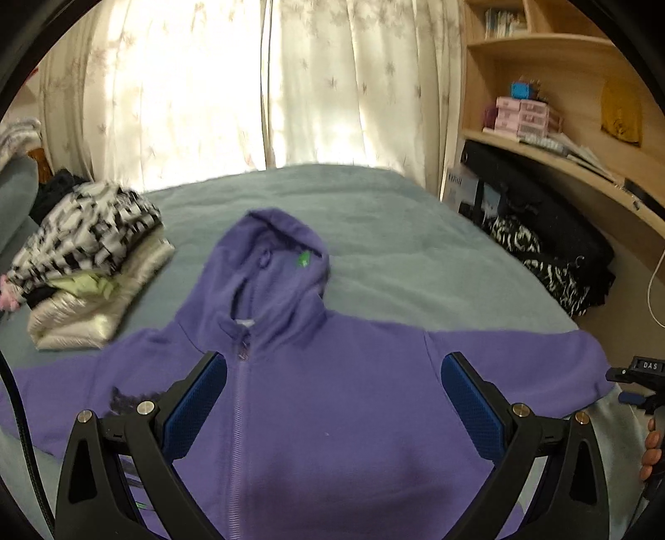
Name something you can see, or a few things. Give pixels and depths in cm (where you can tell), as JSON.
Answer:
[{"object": "blue-grey bed", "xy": [395, 233], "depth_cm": 56.3}, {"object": "curtained window", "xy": [258, 83]}]

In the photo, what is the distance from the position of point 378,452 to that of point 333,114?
1.195 meters

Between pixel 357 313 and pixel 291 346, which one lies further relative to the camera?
pixel 357 313

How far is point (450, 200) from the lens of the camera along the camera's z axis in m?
1.156

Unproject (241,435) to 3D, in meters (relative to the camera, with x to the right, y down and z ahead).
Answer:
(-0.089, 0.151, 0.210)

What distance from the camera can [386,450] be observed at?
0.666ft

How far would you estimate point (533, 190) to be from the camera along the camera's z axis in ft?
2.033

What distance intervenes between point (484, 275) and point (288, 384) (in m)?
0.411

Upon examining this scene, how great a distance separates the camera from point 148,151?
0.894 m

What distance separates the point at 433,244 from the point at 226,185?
0.765m

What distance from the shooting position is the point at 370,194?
2.499 ft

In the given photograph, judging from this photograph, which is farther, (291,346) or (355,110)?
(355,110)

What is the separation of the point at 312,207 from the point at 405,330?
0.450 metres

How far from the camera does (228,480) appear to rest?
171mm

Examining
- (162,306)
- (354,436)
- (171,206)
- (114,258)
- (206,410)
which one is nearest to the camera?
(206,410)

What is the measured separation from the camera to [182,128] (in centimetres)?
88.9

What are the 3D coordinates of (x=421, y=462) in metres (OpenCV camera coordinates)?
(0.085, 0.170, 0.188)

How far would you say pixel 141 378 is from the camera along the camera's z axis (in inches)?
9.73
